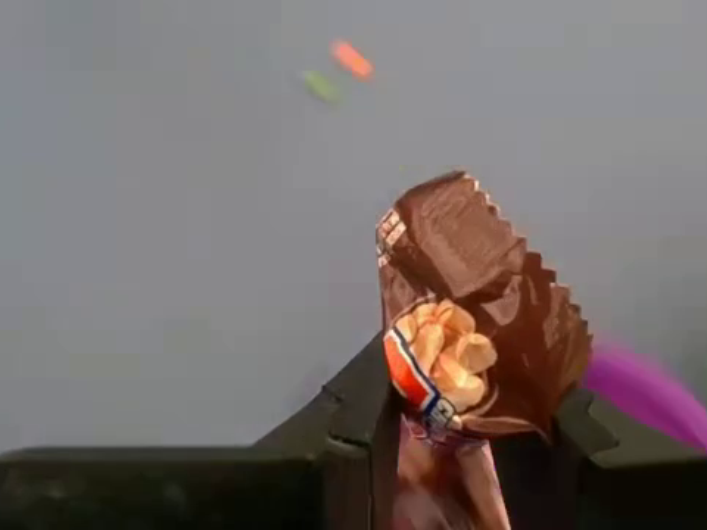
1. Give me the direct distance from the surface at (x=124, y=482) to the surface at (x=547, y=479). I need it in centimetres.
The distance is about 5.7 cm.
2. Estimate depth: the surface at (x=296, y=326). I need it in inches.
About 12.2 in.
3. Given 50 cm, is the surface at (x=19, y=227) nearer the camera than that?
Yes.
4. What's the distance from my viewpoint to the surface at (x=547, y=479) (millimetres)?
I'd say 67 mm.
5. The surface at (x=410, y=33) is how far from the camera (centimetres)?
The depth is 35.8 cm.
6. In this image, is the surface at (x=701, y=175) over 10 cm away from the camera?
Yes.
